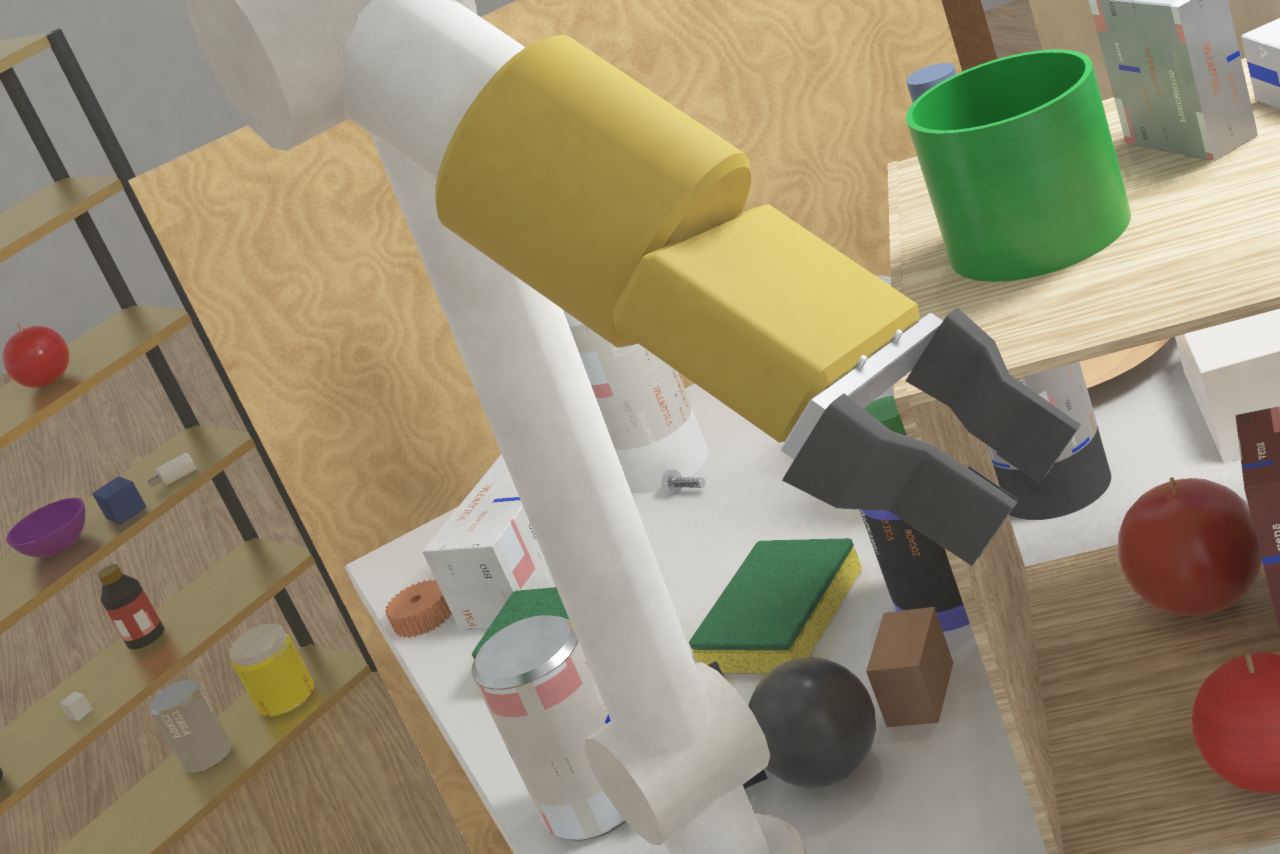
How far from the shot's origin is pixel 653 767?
92.1cm

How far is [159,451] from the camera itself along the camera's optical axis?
2.604 meters

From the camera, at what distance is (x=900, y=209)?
1.001 metres

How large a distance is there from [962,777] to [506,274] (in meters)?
0.424

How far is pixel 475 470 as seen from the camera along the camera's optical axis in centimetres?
171.5

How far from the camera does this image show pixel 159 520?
136.00 inches

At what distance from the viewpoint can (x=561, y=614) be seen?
4.186 ft

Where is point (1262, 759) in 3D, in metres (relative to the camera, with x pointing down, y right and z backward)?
(0.159, 0.298, -0.904)

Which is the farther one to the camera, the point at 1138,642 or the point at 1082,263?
the point at 1138,642

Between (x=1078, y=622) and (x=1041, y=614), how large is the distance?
27mm

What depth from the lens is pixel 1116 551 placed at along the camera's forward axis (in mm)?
1161

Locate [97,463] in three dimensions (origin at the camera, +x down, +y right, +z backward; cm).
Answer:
(7.4, -110.1, -382.6)

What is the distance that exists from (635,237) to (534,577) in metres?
0.835

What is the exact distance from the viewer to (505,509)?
4.446 feet

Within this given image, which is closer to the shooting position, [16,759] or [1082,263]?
[1082,263]

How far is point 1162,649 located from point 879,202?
79.7cm

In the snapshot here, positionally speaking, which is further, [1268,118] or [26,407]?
[26,407]
